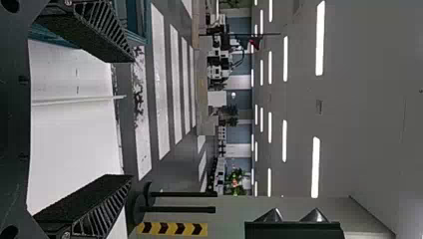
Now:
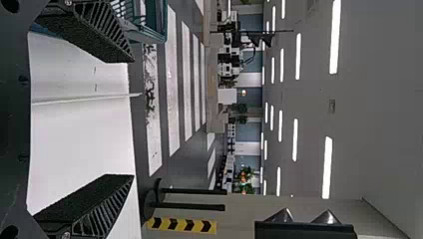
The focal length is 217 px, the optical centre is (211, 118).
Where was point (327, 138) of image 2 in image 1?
[315, 139]
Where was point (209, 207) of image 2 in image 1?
[199, 210]
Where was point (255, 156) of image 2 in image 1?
[246, 158]
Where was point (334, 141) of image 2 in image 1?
[322, 142]
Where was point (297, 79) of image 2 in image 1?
[285, 81]
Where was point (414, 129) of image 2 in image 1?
[395, 128]
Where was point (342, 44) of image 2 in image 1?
[327, 46]
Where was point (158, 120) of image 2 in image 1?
[146, 124]
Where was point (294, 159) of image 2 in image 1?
[284, 160]
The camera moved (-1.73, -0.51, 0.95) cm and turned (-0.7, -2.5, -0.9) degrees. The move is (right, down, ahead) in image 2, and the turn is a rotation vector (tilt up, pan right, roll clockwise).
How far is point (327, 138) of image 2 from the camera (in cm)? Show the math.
In image 1: (315, 139)
Lens distortion: small
With the camera's turn undone = (315, 139) rotated by (0.7, 2.5, 0.9) degrees = (326, 139)
Parallax in x = 326 − 327 = -1 px, too small to triangulate
Depth ≈ 395.3 cm
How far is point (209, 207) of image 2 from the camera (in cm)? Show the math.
In image 1: (199, 210)
Lens distortion: small
With the camera's turn undone = (199, 210) rotated by (0.7, 2.5, 0.9) degrees = (207, 207)
Parallax in x = 207 − 209 = -2 px, too small to triangulate
Depth ≈ 231.5 cm
